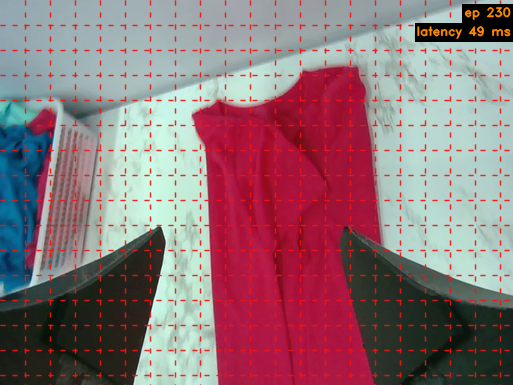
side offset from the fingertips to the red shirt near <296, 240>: 5.7 cm right.
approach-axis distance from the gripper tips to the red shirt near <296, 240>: 13.5 cm.
